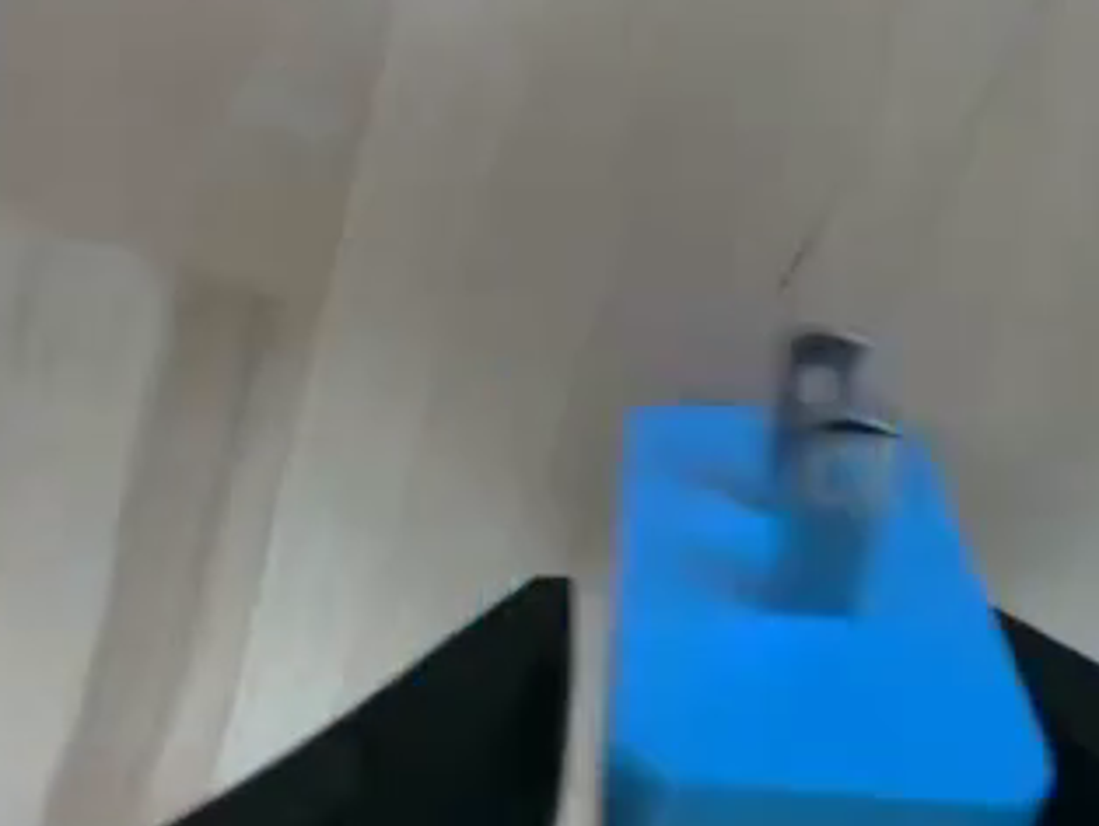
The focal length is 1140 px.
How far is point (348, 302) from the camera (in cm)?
10.1
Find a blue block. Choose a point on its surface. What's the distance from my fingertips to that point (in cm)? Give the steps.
Where the fingertips would meet: pixel (738, 629), depth ≈ 11.0 cm
Blue block: pixel (827, 757), depth ≈ 6.6 cm
Forward = object depth − fingertip depth = 6.6 − 11.0 = -4.4 cm
Right of the fingertips ≈ 0.1 cm
Down from the fingertips ≈ 0.0 cm
Total distance = √(forward² + right² + down²) = √((-4.4)² + 0.1² + 0.0²) = 4.4 cm
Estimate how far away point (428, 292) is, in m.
0.10
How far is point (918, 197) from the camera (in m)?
0.10
